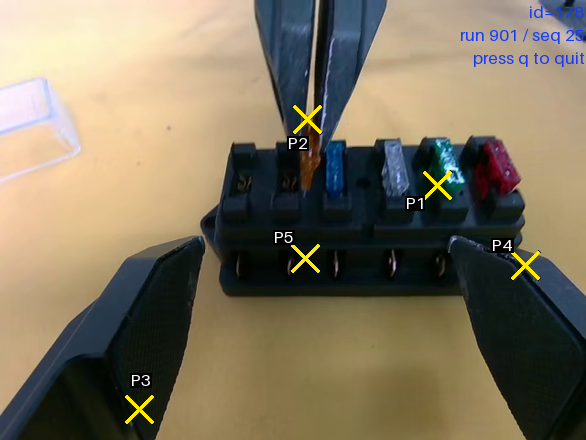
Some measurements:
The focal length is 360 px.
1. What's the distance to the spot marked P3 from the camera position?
~6.4 cm
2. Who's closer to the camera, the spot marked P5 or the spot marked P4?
The spot marked P4
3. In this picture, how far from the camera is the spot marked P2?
~10.6 cm
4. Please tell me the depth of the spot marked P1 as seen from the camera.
~10.9 cm
